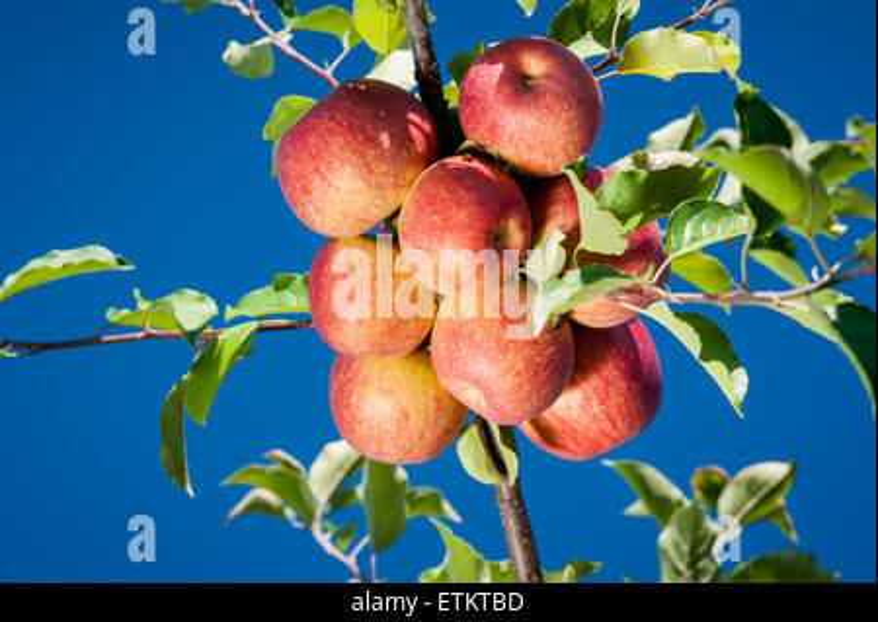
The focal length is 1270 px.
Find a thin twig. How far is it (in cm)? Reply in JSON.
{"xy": [767, 293], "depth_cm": 61.2}
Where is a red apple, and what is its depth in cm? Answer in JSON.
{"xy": [568, 223], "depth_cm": 69.3}
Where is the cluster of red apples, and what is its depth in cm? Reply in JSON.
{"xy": [469, 217], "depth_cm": 66.0}
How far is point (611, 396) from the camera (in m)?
0.74
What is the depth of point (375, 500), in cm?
96.3
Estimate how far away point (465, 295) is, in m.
0.69
